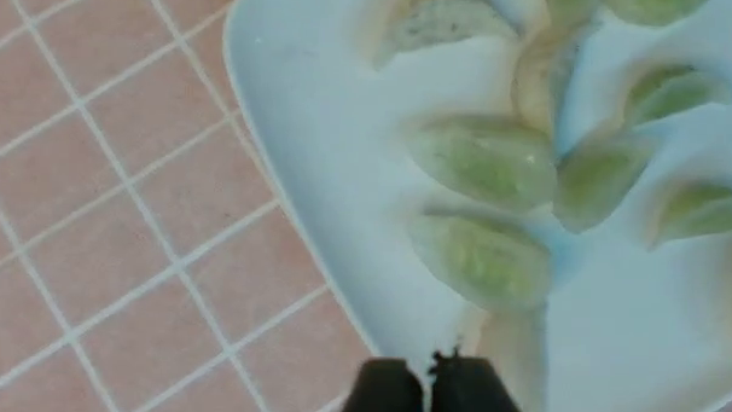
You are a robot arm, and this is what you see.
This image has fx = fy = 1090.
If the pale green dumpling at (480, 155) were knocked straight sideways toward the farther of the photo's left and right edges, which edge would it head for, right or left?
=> left
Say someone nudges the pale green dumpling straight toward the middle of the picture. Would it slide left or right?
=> left
